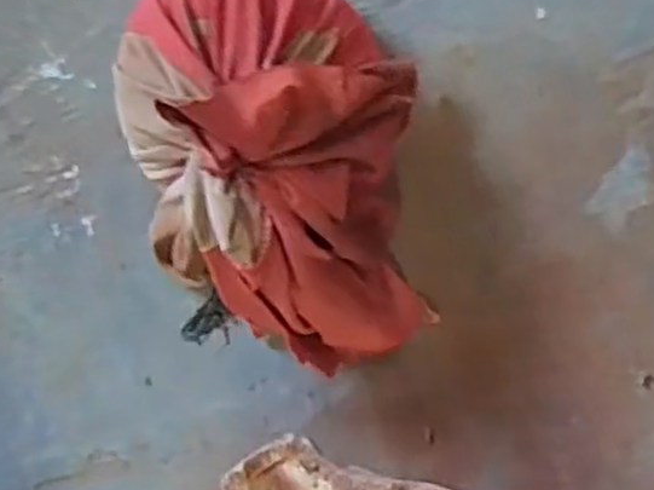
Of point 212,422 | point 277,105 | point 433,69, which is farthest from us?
point 212,422

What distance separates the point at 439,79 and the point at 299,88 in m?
0.105

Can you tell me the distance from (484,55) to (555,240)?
124mm

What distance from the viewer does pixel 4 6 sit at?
1.831 feet

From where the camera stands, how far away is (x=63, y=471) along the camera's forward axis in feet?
1.964

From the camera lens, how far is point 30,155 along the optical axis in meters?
0.572

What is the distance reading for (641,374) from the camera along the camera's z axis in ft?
1.784

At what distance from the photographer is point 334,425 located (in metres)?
0.579

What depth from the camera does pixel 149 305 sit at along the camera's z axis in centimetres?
57.5

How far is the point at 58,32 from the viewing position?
56.0 cm

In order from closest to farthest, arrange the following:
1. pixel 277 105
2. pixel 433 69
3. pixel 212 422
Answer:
pixel 277 105 < pixel 433 69 < pixel 212 422

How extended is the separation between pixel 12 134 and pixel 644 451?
45.6 cm

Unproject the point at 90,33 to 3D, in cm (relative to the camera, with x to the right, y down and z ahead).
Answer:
(-15.1, -13.5, 56.0)

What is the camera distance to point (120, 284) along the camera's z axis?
0.576m

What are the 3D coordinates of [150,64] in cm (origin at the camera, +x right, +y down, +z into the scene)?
(-10.1, -10.3, 50.2)

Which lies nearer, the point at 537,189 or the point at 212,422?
the point at 537,189

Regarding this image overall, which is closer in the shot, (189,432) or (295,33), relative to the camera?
(295,33)

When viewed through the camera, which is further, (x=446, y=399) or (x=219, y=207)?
(x=446, y=399)

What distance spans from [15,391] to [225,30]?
11.17 inches

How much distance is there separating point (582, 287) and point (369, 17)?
21.6 cm

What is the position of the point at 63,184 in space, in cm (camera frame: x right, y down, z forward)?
(-17.1, -3.9, 57.3)

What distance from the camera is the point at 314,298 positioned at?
502 mm

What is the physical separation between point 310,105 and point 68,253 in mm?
209
